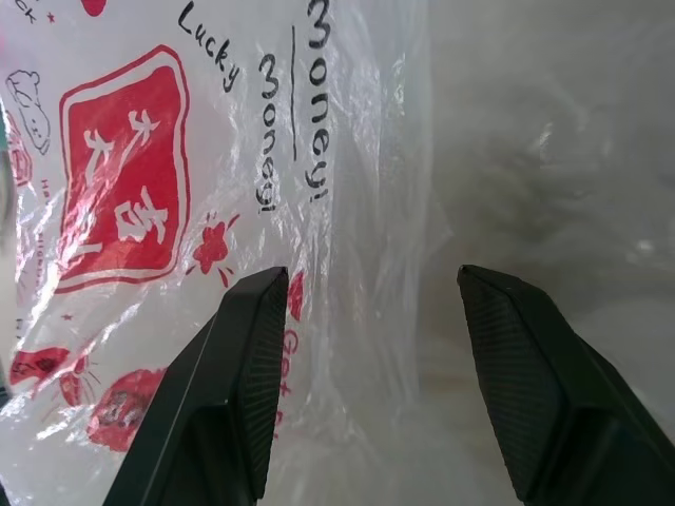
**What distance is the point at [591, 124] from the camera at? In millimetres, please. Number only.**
87

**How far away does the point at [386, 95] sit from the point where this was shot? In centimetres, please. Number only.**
10.2

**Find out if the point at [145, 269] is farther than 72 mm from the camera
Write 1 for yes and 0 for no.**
1

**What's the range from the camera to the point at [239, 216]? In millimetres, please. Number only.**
136

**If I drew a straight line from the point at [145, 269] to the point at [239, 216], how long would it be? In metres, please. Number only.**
0.056

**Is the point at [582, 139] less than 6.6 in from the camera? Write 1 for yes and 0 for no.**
1

